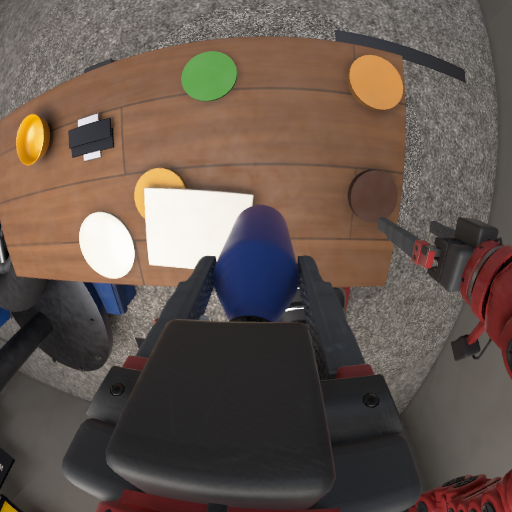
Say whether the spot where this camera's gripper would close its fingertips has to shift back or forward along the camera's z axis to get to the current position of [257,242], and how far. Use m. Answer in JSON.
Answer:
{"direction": "back", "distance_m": 0.025}

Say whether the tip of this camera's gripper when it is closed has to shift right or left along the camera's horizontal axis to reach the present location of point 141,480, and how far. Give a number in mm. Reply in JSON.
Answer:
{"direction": "left", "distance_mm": 15}

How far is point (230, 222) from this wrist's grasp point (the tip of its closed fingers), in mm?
281

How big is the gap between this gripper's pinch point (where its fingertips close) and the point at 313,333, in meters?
0.077

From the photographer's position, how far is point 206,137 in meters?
0.392

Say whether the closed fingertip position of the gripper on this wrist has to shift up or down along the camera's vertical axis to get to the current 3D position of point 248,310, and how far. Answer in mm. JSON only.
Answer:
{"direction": "down", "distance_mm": 17}

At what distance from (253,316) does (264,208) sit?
0.145 meters

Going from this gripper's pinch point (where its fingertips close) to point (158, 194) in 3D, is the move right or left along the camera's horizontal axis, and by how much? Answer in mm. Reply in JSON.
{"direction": "left", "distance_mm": 176}

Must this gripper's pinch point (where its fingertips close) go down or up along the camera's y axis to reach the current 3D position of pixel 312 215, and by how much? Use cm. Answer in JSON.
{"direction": "up", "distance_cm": 8.3}

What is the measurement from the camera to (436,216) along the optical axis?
120.7 centimetres

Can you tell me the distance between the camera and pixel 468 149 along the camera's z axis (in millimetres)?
1015

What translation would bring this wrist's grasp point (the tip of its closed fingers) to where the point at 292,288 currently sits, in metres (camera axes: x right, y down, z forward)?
(0.021, 0.011, -0.028)

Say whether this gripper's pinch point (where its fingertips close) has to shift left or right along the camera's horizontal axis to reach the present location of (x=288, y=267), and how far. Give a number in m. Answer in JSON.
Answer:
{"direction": "right", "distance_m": 0.018}

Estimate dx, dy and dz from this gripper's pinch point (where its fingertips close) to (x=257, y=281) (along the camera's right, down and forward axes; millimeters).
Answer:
(0, 5, -45)

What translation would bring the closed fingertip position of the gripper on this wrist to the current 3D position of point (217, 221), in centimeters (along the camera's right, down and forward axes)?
(-7.0, -7.0, 26.7)

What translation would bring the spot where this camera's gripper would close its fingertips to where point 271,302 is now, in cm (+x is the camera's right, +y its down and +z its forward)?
(0.7, 1.5, -5.0)

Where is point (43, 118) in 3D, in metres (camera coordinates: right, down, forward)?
(-0.505, -0.327, 0.357)

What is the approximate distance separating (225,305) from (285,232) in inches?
3.43

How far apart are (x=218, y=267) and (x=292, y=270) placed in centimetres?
4.4

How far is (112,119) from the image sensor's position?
0.373 meters
